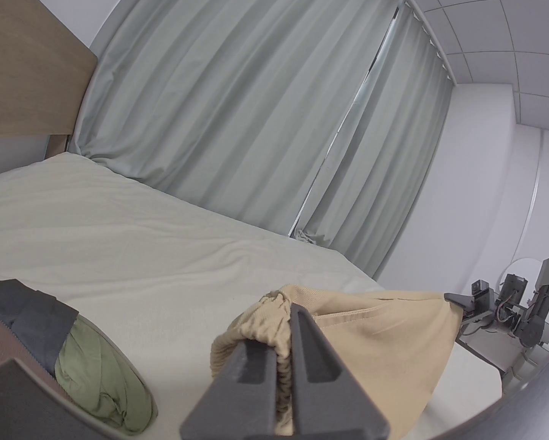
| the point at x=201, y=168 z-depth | 100.7 centimetres. |
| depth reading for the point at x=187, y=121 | 85.9 centimetres. |
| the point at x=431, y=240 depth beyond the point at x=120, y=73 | 109.8 centimetres. |
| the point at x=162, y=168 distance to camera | 89.2 centimetres. |
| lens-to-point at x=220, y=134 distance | 96.8 centimetres. |
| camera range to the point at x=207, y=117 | 92.4 centimetres. |
